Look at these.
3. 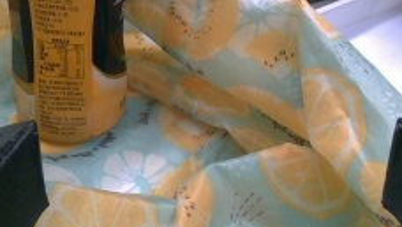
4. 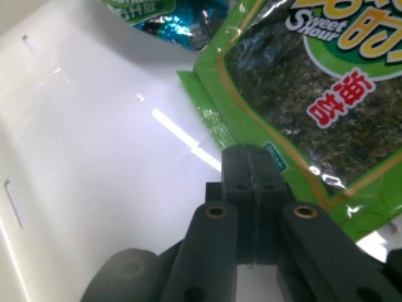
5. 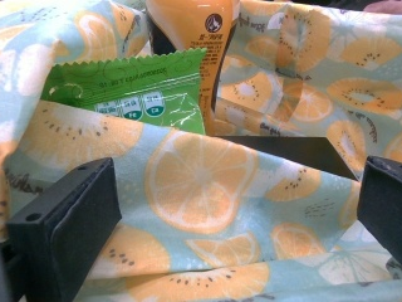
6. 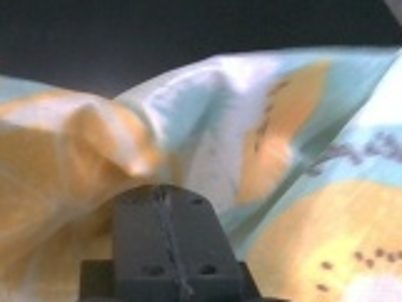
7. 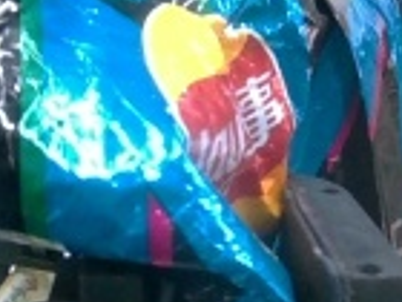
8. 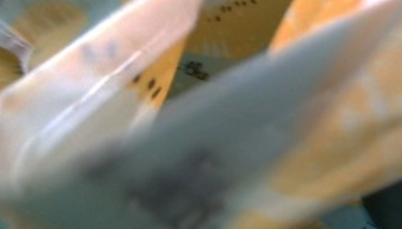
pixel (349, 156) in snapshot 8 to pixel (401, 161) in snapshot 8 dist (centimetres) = 1
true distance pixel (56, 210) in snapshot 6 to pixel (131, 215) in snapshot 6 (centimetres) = 2
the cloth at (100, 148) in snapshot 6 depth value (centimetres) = 10
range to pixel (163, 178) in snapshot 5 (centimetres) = 10
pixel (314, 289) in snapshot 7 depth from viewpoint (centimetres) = 8
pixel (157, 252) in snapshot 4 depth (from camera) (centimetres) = 12
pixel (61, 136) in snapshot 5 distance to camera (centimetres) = 9
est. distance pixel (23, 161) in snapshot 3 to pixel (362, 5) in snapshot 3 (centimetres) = 35
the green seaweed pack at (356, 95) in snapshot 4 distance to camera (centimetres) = 9
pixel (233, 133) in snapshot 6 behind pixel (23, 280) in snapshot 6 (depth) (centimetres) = 4
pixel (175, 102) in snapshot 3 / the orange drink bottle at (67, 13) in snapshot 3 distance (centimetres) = 9
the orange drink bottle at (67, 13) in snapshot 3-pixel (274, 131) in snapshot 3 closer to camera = orange drink bottle at (67, 13) in snapshot 3
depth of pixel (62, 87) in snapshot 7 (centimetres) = 8
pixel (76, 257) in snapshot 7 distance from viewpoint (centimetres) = 8
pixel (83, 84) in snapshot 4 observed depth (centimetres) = 18
